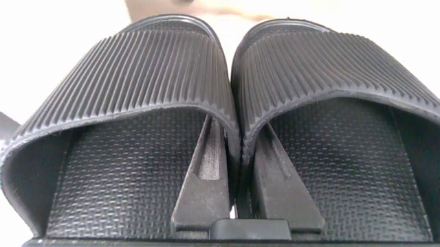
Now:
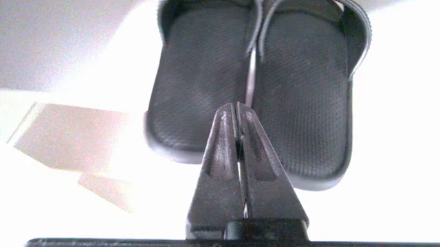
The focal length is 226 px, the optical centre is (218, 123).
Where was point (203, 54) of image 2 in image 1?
out of view
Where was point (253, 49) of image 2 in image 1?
out of view
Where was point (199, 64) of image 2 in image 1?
out of view
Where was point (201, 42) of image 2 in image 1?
out of view
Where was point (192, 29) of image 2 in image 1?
out of view
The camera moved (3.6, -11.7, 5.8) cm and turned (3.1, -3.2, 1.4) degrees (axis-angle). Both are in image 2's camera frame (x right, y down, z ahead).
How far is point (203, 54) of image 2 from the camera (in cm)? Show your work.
Same point in image 1: out of view, so can't triangulate
Estimated depth ≈ 19.4 cm
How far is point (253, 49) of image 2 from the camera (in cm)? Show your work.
Same point in image 1: out of view, so can't triangulate
Estimated depth ≈ 19.4 cm
